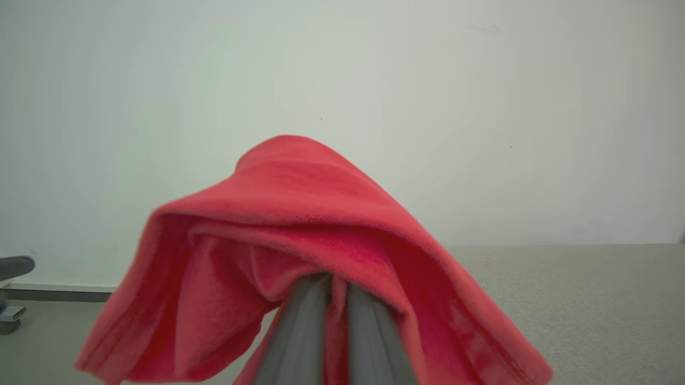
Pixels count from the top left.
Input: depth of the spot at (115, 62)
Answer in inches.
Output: 24
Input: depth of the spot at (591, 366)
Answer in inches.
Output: 10
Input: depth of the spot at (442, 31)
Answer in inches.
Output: 25
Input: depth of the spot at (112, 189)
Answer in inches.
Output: 28
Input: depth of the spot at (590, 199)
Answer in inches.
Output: 32
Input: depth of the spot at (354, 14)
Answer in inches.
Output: 24
